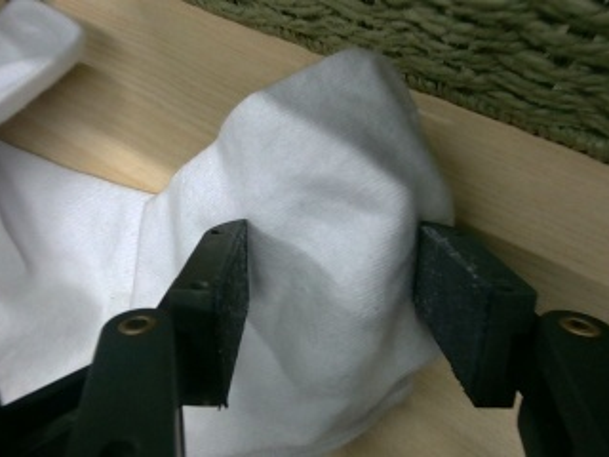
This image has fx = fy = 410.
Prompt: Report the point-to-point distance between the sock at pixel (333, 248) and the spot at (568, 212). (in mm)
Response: Around 79 mm, point to point.

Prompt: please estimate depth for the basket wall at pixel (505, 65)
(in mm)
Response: Around 107 mm.

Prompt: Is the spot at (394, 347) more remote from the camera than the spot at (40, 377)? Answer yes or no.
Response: no

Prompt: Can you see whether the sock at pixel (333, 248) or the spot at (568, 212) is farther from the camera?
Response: The spot at (568, 212) sits farther back.

